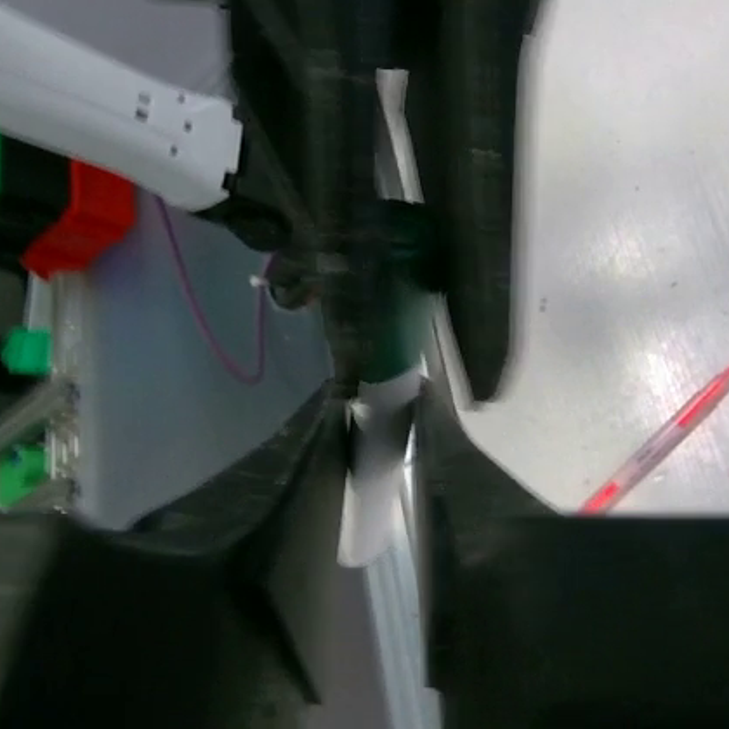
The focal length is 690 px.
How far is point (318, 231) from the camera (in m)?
0.088
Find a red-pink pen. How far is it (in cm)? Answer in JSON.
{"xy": [686, 420], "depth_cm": 37.1}
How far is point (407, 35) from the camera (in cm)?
8.9
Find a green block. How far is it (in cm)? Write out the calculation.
Pixel: (26, 351)
Opposite edges: (26, 330), (26, 374)
Size in pixels = 374 - 330 = 44 px
Physical size: about 8.5 cm
Distance from the camera = focal length * physical size / size in pixels = 690 * 8.5 / 44 = 133.3 cm
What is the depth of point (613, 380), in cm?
40.3
